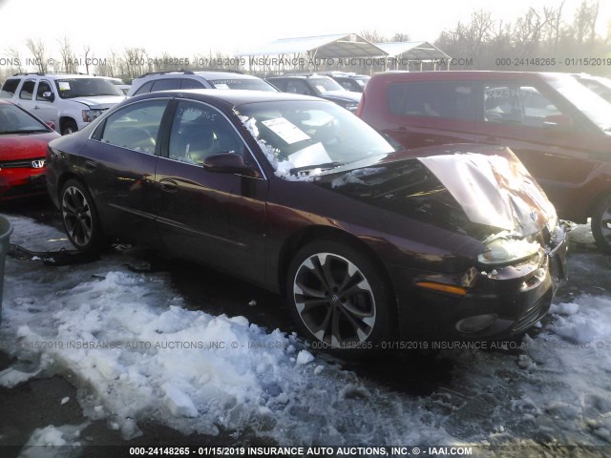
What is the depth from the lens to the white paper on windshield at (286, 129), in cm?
355.1
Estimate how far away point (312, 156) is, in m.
3.434
